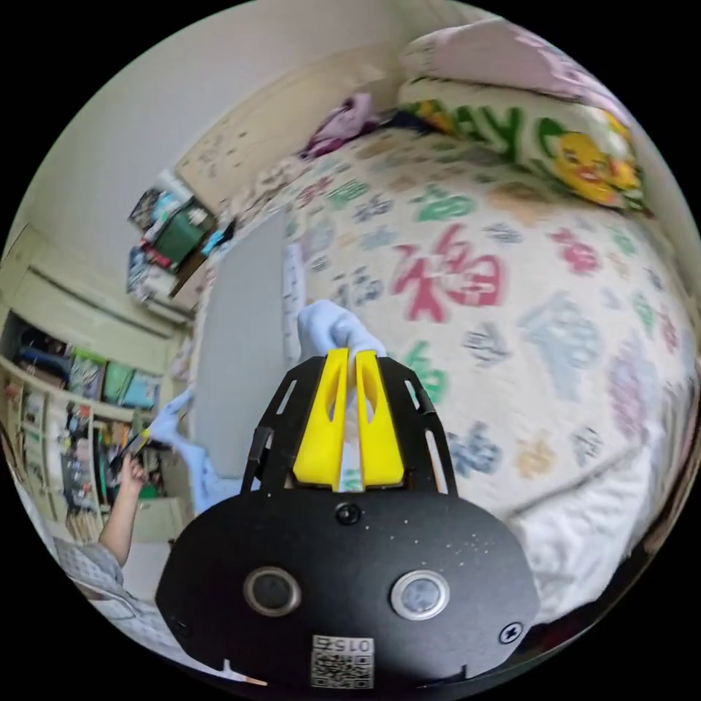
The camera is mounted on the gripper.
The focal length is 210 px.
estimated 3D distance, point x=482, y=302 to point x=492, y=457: 24.0 cm
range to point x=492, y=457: 22.6 cm
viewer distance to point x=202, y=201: 103.1 cm
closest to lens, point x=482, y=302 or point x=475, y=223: Point x=482, y=302
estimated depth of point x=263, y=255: 65.3 cm
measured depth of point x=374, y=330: 36.7 cm
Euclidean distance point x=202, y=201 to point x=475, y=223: 178.5 cm
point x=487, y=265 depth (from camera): 31.1 cm
